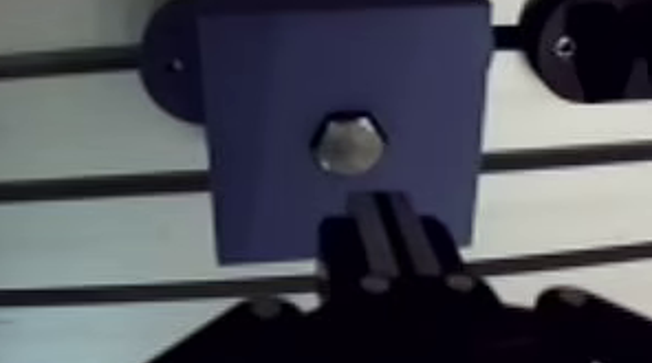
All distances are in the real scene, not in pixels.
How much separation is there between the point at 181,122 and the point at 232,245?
0.061 meters

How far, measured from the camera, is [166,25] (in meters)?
0.266

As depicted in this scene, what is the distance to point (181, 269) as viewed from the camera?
1.062 ft

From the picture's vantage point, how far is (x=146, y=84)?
0.271m

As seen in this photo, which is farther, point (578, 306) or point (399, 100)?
point (399, 100)

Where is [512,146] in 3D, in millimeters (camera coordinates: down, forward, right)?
(-13, 314, 70)

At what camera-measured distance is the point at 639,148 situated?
328mm

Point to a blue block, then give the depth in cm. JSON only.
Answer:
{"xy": [335, 53], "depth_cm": 21.1}

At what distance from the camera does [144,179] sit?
308 millimetres

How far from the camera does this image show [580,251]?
0.349 meters

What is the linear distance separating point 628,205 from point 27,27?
24.4 centimetres

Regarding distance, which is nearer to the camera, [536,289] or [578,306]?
[578,306]

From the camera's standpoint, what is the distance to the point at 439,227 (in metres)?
0.168

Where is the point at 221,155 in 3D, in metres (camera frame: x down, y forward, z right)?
(-0.007, 0.221, -0.027)

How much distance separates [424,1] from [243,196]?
0.071 meters

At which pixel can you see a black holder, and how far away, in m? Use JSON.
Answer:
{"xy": [650, 38], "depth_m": 0.284}

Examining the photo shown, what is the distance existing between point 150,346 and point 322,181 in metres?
0.151

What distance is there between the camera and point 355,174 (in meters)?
0.229

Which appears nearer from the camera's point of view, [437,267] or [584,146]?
[437,267]
